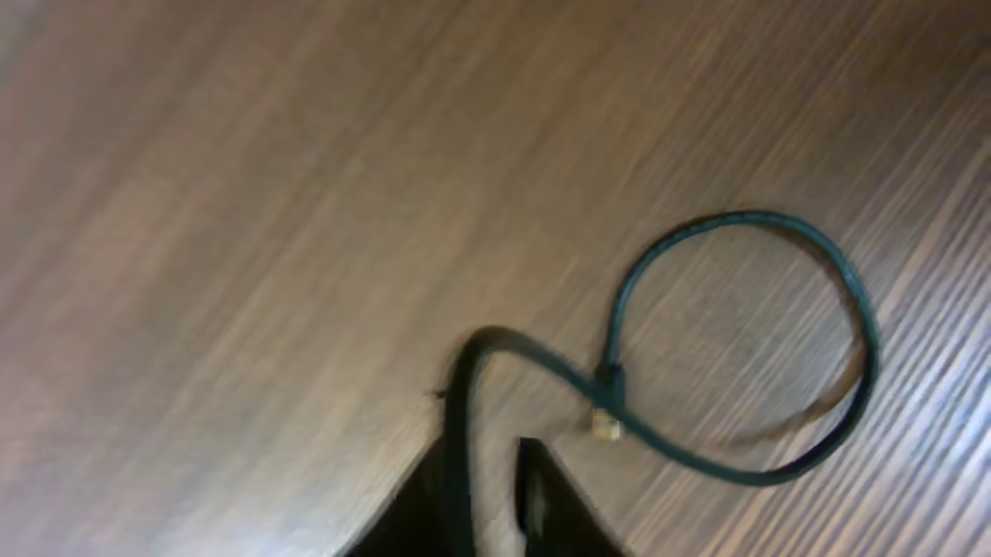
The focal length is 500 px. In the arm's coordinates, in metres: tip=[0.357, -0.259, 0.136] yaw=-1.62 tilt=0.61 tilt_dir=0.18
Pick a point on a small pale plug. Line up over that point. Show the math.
Small pale plug: at (607, 421)
Going straight down, the gripper lands at: (539, 400)
Gap right in the image ~ 0.031 m
Gap up in the image ~ -0.008 m
Image right, in the arm's axes = (cos(yaw), sin(yaw)) = (cos(-1.62), sin(-1.62)) = (-0.049, -0.999)
Image up, in the arm's axes = (-sin(yaw), cos(yaw)) = (0.999, -0.049)
Move = gap right * image right + gap up * image up = 0.031 * (-0.049, -0.999) + (-0.008) * (0.999, -0.049) = (-0.010, -0.031) m
Goal = tip + move = (0.357, -0.259) + (-0.010, -0.031) = (0.347, -0.290) m
Length of the move = sqrt((-0.010)**2 + (-0.031)**2) = 0.033 m
Lined up before the move (within 0.02 m)? 0.033 >= 0.02, so no
